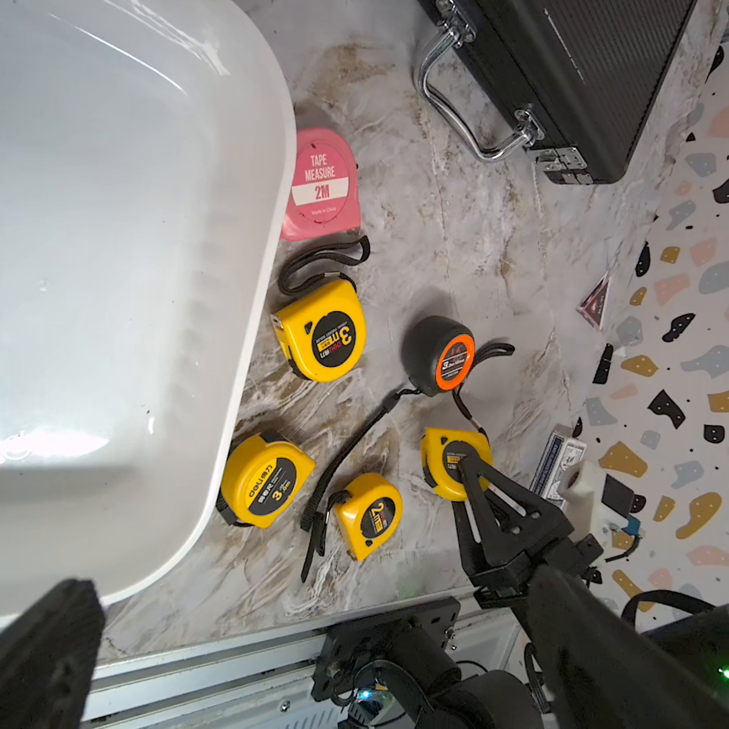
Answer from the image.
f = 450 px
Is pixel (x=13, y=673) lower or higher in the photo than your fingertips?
Lower.
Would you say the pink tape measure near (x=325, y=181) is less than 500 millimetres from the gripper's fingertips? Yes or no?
Yes.
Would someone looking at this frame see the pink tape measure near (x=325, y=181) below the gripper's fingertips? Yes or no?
No.
